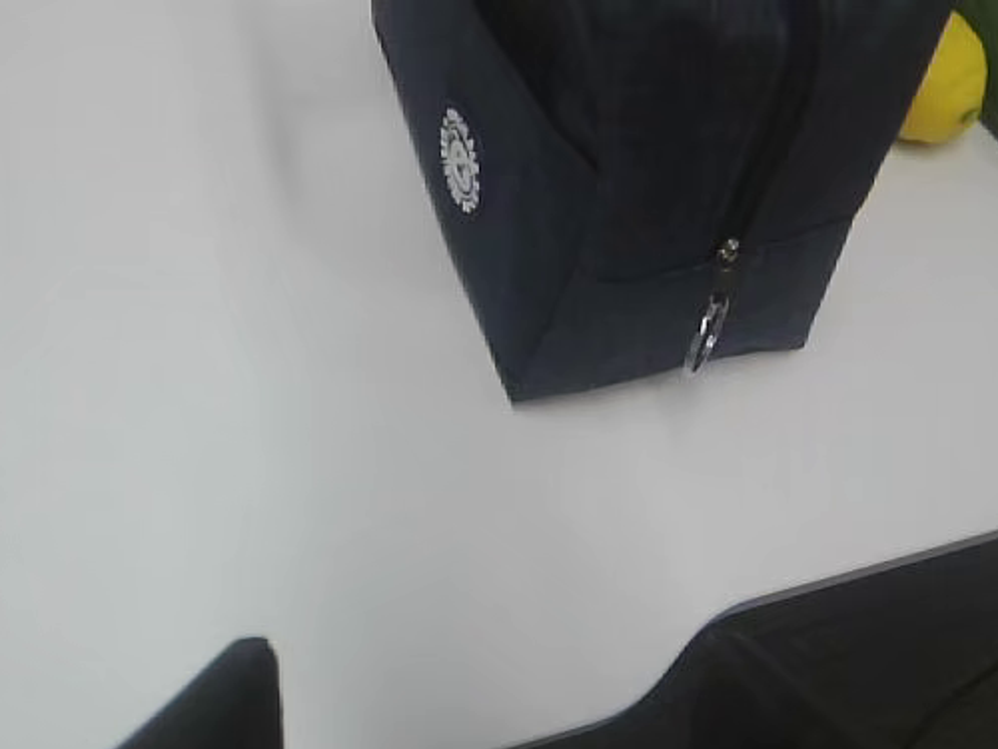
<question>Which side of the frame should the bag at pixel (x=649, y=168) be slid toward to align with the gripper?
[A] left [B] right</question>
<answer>A</answer>
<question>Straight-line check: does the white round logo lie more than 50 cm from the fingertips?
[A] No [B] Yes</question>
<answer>A</answer>
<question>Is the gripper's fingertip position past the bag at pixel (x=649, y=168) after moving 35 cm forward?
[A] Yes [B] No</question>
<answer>A</answer>
